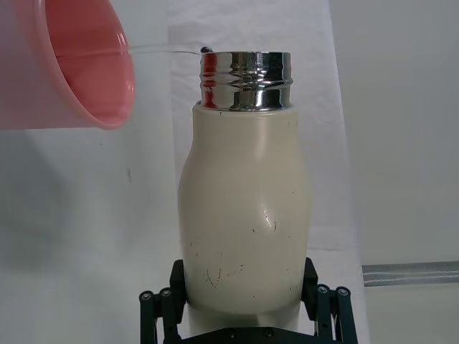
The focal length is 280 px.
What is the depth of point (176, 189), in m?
0.472
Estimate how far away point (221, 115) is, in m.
0.111
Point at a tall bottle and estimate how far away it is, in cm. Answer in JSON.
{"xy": [244, 190], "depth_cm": 11.5}
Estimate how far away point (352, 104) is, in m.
0.713
